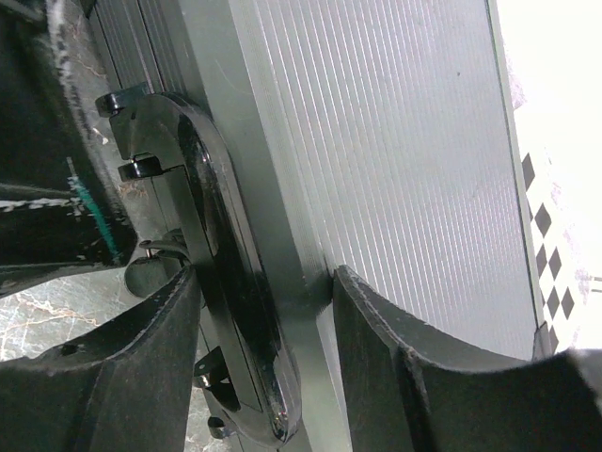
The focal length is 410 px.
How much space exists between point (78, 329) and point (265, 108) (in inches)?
5.34

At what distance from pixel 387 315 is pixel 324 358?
0.198 feet

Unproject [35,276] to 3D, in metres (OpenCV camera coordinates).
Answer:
(-0.069, 0.013, 0.100)

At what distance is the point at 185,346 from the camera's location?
0.11 m

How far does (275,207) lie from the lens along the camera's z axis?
0.453ft

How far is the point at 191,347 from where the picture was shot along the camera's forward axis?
0.377ft

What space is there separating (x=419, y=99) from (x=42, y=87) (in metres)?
0.16

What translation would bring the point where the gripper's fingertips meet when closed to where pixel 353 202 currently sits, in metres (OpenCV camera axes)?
(0.033, -0.026, 0.013)

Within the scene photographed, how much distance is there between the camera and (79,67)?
183 mm

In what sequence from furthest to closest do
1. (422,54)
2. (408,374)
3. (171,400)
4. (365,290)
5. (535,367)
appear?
(422,54) > (365,290) > (171,400) > (408,374) > (535,367)

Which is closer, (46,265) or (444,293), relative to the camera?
(46,265)

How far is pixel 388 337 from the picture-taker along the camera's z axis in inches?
3.28

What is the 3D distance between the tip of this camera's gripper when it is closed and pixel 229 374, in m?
0.04

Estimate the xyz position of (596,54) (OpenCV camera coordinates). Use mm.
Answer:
(319, -186, 462)

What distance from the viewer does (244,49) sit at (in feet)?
0.42

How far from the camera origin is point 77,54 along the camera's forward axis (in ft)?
0.60

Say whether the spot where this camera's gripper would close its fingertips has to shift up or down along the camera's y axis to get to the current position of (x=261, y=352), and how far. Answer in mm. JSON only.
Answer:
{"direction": "down", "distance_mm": 25}

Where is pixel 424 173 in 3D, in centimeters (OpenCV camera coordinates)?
(5.7, -2.4, 19.5)

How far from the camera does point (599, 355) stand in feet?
0.12

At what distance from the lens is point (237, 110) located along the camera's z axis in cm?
13.1

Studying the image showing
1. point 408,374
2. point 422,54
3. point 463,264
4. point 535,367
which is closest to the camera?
point 535,367

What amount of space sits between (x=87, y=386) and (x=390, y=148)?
154 mm

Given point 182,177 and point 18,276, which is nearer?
point 18,276

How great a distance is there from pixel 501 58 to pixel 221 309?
0.22 m

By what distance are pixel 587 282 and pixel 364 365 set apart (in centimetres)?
70.8

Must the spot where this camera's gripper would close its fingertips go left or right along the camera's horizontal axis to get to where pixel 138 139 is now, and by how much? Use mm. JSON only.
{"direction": "left", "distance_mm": 46}

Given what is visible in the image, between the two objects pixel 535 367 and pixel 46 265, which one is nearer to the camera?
pixel 535 367
